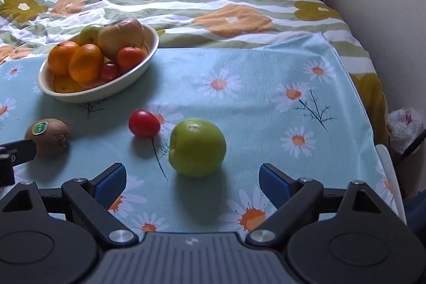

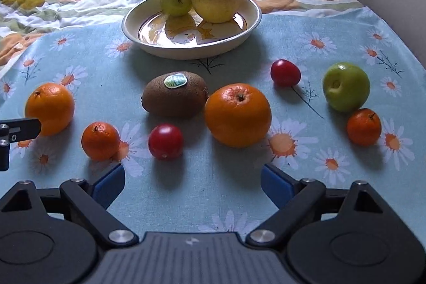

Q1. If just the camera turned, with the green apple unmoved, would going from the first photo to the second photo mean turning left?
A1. Yes.

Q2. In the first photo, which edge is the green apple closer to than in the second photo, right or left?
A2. Left.

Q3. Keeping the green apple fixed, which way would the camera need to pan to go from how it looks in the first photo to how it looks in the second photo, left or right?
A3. Left.

